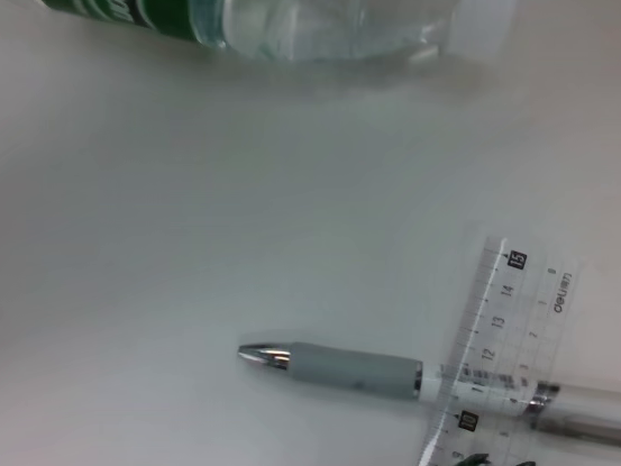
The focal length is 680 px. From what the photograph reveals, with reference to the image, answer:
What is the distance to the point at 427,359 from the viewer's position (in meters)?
0.212

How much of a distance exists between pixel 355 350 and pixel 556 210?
0.082 meters

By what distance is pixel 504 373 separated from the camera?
0.676 feet

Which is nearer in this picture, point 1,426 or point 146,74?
point 1,426

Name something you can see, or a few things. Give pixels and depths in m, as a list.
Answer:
- bottle [291, 2]: 0.213 m

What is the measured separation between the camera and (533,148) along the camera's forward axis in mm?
234

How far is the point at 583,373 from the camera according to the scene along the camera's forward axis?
207mm

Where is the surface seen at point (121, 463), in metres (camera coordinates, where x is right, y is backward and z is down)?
(-0.057, -0.206, 0.069)

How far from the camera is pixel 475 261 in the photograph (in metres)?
0.222

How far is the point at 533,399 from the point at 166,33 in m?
0.162

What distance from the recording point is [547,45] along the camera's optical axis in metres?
0.247

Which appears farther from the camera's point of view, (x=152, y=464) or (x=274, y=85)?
(x=274, y=85)

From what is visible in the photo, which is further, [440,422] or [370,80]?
[370,80]

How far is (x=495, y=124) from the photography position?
9.35 inches

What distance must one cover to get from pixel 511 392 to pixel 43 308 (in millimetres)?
149

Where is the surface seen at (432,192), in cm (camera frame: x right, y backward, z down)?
(4.2, -23.0, -1.4)

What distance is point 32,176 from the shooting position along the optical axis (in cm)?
23.7

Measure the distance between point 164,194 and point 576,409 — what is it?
0.148m
